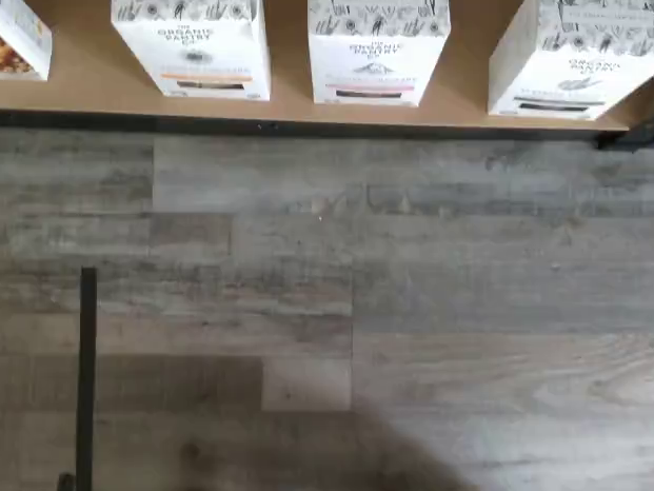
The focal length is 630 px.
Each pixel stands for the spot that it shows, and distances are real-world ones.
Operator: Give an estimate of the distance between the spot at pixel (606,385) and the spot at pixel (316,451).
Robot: Around 35.6 centimetres.
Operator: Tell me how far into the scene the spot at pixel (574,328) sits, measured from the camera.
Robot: Approximately 76.6 centimetres.
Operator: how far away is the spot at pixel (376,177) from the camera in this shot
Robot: Somewhere near 79.2 centimetres.
